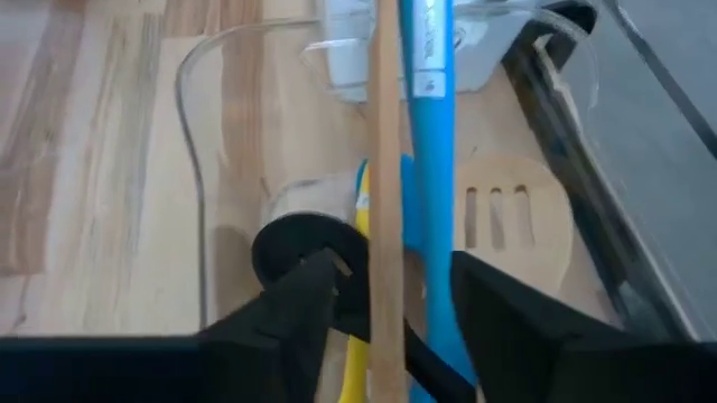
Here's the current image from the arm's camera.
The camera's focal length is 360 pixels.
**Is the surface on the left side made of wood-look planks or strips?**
Yes, it is.

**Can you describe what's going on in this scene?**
A camera looks down past dark gripper fingers at several utensils in a clear container. There is a long wooden stick, a bright blue handle, something black and rounded, something yellow and a slotted wooden piece. The container sits on a surface of striped wood, with a grey area off to the right.

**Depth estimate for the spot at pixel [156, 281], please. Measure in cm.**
The estimated depth of the spot at pixel [156, 281] from the camera is 20.2cm.

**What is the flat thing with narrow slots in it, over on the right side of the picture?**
It looks like the head of a light wooden slotted turner.

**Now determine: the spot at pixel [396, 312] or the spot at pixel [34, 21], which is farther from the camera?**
Depth comparison of the spot at pixel [396, 312] and the spot at pixel [34, 21]: the farther is the spot at pixel [34, 21].

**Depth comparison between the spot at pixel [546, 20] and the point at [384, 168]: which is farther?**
In terms of distance to the camera, between the spot at pixel [546, 20] and the point at [384, 168] the larger belongs to the spot at pixel [546, 20].

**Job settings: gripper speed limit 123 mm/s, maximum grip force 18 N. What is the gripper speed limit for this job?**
123 mm/s

